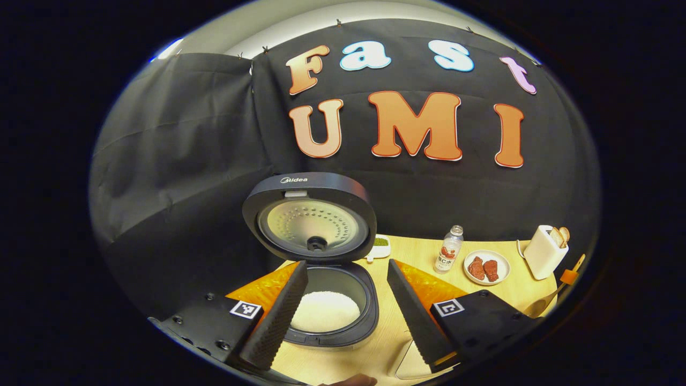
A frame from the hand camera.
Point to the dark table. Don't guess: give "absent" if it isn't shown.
absent
What's nearer the camera in this picture, the point at (x=430, y=265) or the point at (x=293, y=165)? Tell me briefly.
Should be the point at (x=430, y=265).
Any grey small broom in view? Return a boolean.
False
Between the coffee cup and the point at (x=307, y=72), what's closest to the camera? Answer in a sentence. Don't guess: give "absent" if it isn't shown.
absent
Where in the image do you see the rice cooker, and how far from the camera (in m)? Don't guess: give "absent" if it isn't shown.
(x=326, y=311), 0.357 meters
